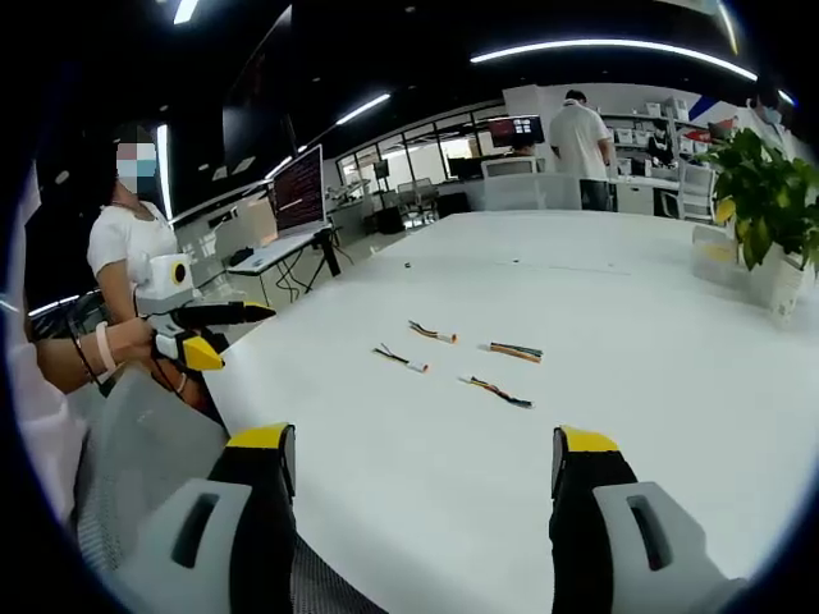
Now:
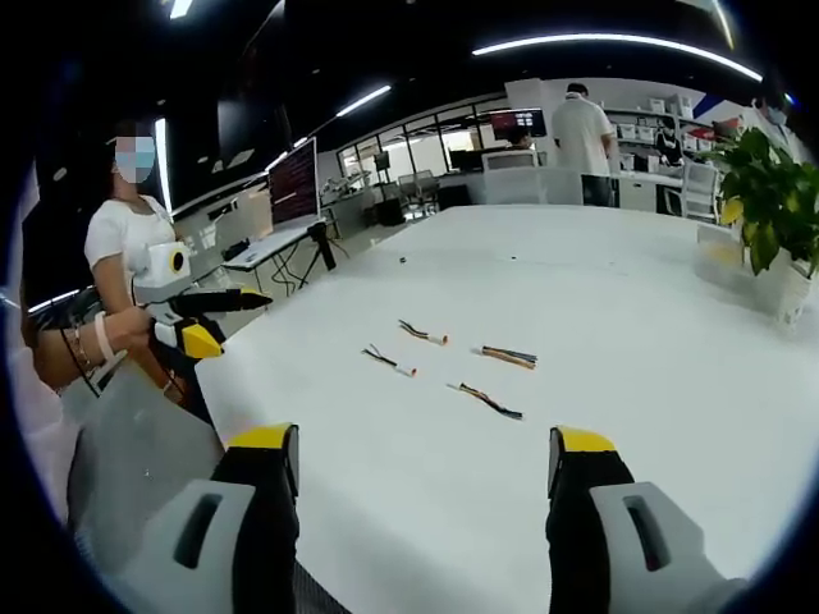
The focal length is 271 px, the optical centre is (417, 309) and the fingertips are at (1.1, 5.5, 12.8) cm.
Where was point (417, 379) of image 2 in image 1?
[429, 374]
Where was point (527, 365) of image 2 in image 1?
[534, 359]
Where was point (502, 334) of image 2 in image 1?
[508, 331]
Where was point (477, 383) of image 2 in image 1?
[487, 376]
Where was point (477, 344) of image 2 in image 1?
[486, 341]
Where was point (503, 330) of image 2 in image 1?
[509, 327]
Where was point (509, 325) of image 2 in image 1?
[515, 323]
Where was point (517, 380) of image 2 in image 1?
[525, 372]
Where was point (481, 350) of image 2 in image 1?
[489, 346]
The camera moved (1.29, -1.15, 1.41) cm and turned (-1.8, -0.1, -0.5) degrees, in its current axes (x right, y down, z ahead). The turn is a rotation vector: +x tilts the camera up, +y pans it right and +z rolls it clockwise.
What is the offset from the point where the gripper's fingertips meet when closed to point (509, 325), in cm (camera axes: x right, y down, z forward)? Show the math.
Match in image 1: (515, 323)
Lens distortion: too large to triangulate
Depth by eye ~ 34.8 cm
Right of the camera ~ 12.4 cm
Down from the camera ~ 2.1 cm
Offset = (right, down, depth) - fingertips = (12.4, 2.1, 34.8) - (1.1, 5.5, 12.8) = (11.3, -3.4, 22.0) cm
Between the fingers? no
